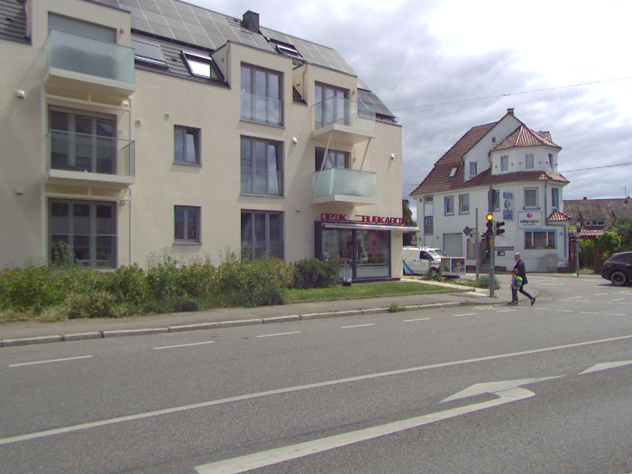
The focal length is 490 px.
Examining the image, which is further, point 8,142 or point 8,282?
point 8,142

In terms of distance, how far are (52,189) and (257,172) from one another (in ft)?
25.5

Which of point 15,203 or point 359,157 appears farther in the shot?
point 359,157

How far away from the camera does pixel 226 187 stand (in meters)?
18.4

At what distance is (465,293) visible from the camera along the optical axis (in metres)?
18.0

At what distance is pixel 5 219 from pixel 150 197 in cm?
432

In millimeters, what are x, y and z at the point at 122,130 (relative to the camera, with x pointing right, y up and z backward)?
(-6414, 3391, -16099)

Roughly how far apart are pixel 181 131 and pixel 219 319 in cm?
912

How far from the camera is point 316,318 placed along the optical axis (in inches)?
456

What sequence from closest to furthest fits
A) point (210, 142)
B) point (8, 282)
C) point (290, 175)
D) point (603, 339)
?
point (603, 339) < point (8, 282) < point (210, 142) < point (290, 175)

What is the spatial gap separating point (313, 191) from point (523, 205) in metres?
26.9

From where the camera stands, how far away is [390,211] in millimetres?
23722

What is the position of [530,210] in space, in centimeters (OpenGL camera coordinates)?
(1784, 210, -4091)

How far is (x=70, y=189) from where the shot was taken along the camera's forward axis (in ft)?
49.6

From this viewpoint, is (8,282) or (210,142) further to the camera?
(210,142)

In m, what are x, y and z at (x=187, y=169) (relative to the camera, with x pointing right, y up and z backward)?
(-4.62, 2.33, -17.46)

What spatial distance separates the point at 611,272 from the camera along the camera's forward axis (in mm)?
24963

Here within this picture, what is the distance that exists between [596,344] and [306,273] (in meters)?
11.6

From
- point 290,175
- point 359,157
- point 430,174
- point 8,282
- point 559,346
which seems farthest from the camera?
point 430,174

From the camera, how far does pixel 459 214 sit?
45.5 m

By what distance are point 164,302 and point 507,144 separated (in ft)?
122

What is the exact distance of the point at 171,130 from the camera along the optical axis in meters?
17.4

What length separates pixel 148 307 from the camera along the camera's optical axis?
1185cm
